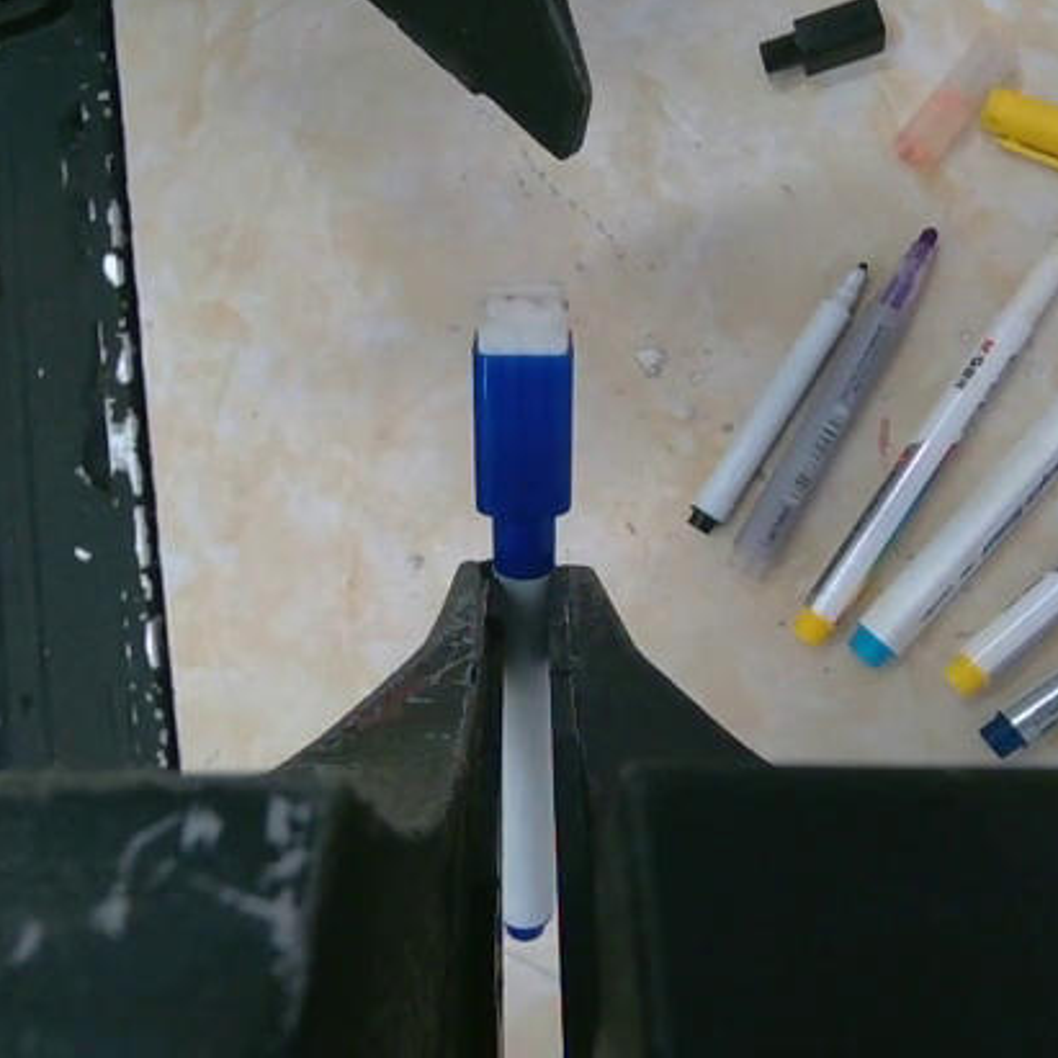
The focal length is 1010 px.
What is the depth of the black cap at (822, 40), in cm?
27.3
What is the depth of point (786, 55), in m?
0.28
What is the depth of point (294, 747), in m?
0.30
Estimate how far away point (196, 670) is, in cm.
31.0
